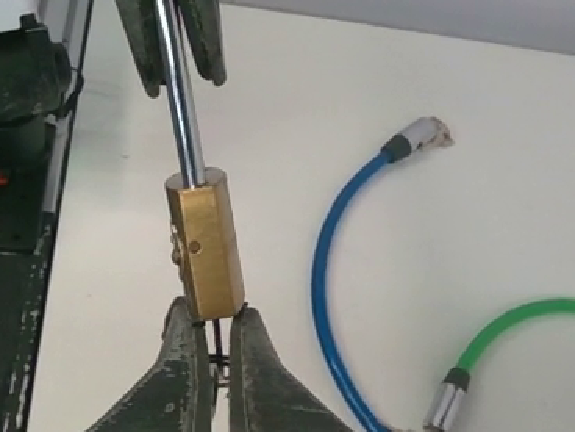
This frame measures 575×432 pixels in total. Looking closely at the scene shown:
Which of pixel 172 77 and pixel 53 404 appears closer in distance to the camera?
pixel 172 77

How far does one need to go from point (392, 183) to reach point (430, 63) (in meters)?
0.193

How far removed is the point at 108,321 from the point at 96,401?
0.064 m

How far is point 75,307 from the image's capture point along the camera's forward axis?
0.511 meters

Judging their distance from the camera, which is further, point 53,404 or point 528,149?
point 528,149

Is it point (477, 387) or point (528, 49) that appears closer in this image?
point (477, 387)

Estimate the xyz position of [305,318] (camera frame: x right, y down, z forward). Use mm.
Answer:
(14, 85, 557)

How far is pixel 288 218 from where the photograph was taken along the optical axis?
2.000 ft

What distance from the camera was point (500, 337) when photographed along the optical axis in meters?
0.595

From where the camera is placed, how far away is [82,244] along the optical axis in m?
0.543

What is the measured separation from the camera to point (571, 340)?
612 millimetres

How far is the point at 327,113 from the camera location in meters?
0.698

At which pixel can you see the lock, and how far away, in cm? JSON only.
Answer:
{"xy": [207, 246], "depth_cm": 12.6}

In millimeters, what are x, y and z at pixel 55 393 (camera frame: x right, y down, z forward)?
(-168, 128, 470)

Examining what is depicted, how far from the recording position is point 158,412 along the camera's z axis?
0.283 feet

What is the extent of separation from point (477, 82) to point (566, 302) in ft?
0.915

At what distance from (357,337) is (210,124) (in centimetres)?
24.7

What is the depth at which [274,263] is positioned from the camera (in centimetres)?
58.0
